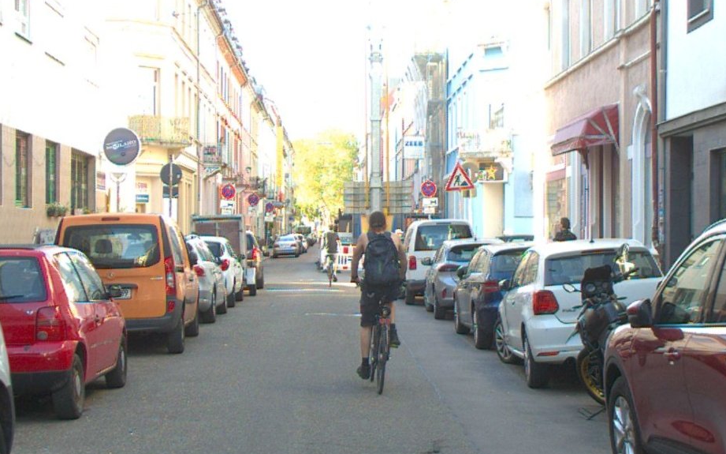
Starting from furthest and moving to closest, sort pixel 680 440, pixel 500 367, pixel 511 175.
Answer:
pixel 511 175, pixel 500 367, pixel 680 440

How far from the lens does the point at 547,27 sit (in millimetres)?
34213

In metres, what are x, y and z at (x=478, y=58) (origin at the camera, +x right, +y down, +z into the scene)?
(4.57, -6.31, 50.17)

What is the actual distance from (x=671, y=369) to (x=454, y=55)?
2074 inches

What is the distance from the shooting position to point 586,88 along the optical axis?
29.0 meters

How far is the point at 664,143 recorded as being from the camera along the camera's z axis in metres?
21.9

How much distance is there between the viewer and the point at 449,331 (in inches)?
831

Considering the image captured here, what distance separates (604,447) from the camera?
973cm

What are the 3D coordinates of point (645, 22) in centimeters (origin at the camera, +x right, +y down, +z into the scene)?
(517, -355, 2327)

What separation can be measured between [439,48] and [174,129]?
15782 millimetres

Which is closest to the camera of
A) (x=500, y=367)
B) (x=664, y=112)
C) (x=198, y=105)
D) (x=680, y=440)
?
(x=680, y=440)

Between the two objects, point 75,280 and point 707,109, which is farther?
point 707,109

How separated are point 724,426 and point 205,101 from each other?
57655 mm

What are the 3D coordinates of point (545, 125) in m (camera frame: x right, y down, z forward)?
(4.89, -2.61, 34.28)

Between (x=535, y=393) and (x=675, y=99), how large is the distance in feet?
32.4

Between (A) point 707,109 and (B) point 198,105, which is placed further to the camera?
(B) point 198,105

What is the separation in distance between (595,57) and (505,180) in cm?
2132

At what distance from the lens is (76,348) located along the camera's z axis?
1089 cm

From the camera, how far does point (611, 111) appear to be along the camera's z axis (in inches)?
990

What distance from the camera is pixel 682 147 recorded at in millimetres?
21526

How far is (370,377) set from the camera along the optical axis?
13.1 meters

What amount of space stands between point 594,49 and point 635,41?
141 inches
